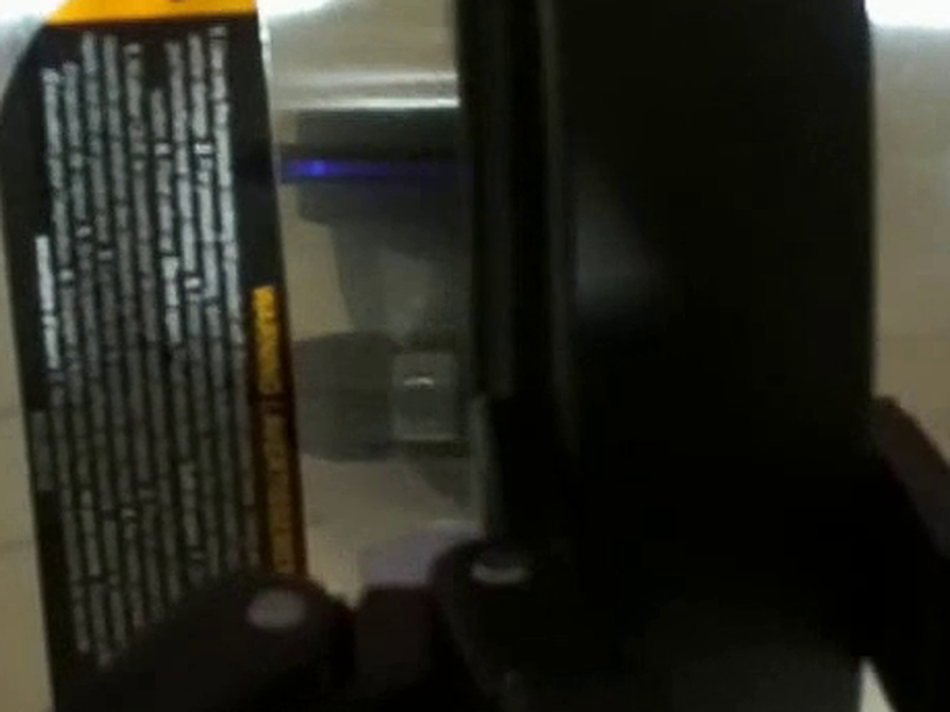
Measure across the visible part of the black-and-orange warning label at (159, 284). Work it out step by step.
Physical span ≈ 3.4 cm
Edge pixels: (12, 299), (280, 273)
Apparent span = √((280 − 12)² + (299 − 273)²) = 269 px
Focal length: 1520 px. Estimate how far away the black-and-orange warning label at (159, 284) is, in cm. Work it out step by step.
Depth = focal length × physical span / apparent span = 1520 × 3.4 / 269 = 19.2 cm
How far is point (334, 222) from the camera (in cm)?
18.2
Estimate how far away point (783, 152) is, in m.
0.142
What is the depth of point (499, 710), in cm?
10.6
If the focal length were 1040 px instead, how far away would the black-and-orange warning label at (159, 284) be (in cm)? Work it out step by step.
Depth = focal length × physical span / apparent span = 1040 × 3.4 / 269 = 13.1 cm
